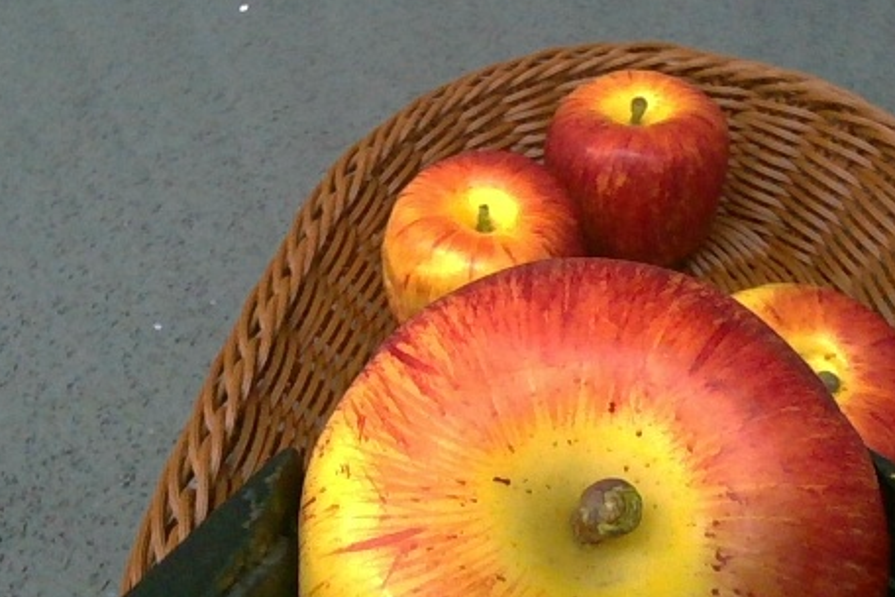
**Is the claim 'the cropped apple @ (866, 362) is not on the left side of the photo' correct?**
yes

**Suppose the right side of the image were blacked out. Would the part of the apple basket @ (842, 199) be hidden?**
yes

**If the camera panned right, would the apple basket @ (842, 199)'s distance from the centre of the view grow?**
no

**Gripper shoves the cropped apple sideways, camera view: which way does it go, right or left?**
right

